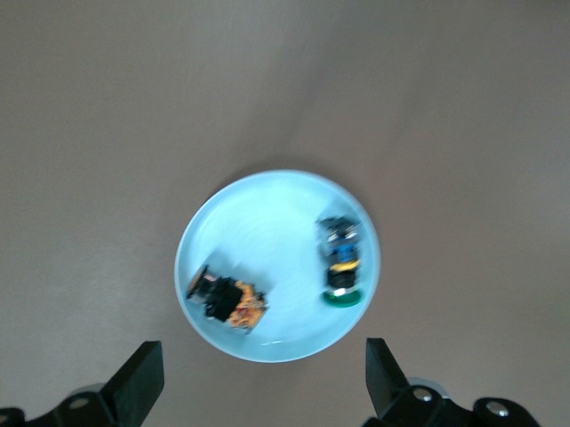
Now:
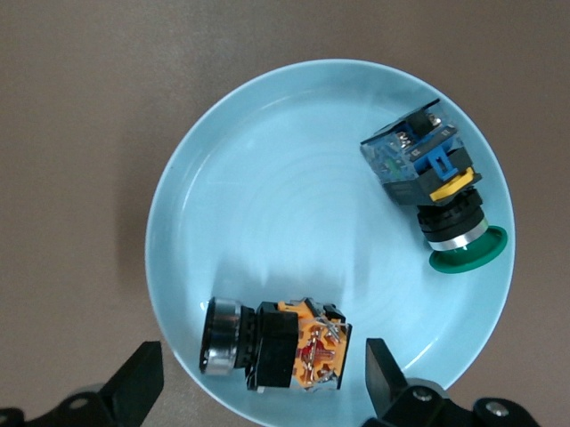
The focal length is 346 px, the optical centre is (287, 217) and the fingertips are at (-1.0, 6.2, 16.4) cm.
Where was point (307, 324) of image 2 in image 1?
[246, 298]
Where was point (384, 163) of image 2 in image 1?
[322, 236]
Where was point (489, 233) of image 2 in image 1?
[355, 293]
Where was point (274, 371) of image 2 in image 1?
[220, 313]
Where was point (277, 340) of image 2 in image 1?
[229, 299]
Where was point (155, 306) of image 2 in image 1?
[176, 259]
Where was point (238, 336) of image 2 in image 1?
[212, 290]
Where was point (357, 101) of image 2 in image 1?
[324, 198]
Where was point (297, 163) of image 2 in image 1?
[279, 215]
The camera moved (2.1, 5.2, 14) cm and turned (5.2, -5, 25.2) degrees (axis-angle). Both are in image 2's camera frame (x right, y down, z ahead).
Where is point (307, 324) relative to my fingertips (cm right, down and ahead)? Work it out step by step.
Match in image 1: (246, 298)
Lens distortion: small, but there's too little parallax to triangulate reliably
Depth ≈ 16.5 cm
Right of the camera = (x − centre x) × depth ÷ focal length = (307 − 287) × 16.5 ÷ 346 = 1.0 cm
Down from the camera = (y − centre y) × depth ÷ focal length = (324 − 217) × 16.5 ÷ 346 = 5.1 cm
Offset = (right, down, depth) − fingertips = (1.0, 5.1, 16.5) − (-1.0, 6.2, 16.4) = (2.0, -1.1, 0.1) cm
Would the fingertips close on that exact spot? maybe
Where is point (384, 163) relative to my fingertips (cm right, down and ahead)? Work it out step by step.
Match in image 1: (322, 236)
Lens distortion: small
With the camera's turn undone = (322, 236) rotated by (-5.2, 5, -25.2) degrees = (364, 243)
Shift in y = 243 − 163 = 80 px
Pixels from centre = 243 − 217 = 26 px
Depth = (focal length × move down − pixels from centre × move ahead) ÷ shift = (346 × 5.2 − 26 × 14) ÷ 80 = (1799.2 − 364) ÷ 80 = 1435.2 ÷ 80 = 17.9 cm
Right of the camera = (x − centre x) × depth ÷ focal length = (384 − 287) × 17.9 ÷ 346 = 5.0 cm
Down from the camera = (y − centre y) × depth ÷ focal length = (163 − 217) × 17.9 ÷ 346 = -2.8 cm
Offset = (right, down, depth) − fingertips = (5.0, -2.8, 17.9) − (-1.0, 6.2, 16.4) = (6.0, -9.0, 1.5) cm
Would the fingertips close on that exact spot? no
